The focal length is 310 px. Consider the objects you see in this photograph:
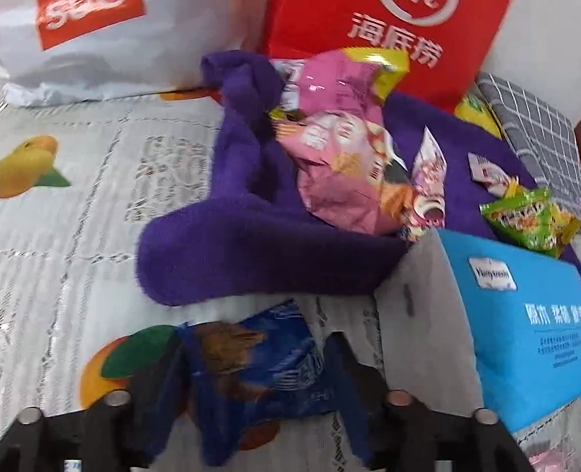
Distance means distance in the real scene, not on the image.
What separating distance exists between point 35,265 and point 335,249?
14.4cm

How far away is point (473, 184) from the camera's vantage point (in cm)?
27.3

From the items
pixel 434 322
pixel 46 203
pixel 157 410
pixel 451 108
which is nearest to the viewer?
pixel 157 410

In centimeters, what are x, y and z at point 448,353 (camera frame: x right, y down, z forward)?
(5.8, 4.1, 9.6)

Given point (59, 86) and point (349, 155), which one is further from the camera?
point (59, 86)

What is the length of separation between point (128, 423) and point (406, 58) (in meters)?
0.244

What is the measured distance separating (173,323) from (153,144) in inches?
5.00

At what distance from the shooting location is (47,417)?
5.4cm

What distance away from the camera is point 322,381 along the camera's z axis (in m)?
0.115

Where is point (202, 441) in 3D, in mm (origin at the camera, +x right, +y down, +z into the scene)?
(-30, 74, 91)

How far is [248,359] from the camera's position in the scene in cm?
10.9

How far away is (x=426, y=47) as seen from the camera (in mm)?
243

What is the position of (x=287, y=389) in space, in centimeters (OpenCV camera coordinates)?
(0.0, 5.8, 10.8)

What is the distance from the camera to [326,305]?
0.147 m

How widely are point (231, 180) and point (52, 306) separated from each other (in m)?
0.100

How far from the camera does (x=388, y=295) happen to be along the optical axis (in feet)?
0.473

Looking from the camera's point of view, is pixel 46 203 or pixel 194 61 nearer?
pixel 46 203

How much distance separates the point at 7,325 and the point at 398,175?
0.197 m

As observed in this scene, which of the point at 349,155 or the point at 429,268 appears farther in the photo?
the point at 349,155

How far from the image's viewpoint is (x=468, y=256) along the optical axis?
0.359 feet

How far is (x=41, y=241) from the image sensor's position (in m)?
0.123

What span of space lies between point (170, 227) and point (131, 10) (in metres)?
0.178

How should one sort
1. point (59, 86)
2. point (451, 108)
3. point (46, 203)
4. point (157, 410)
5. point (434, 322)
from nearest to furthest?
1. point (157, 410)
2. point (434, 322)
3. point (46, 203)
4. point (59, 86)
5. point (451, 108)
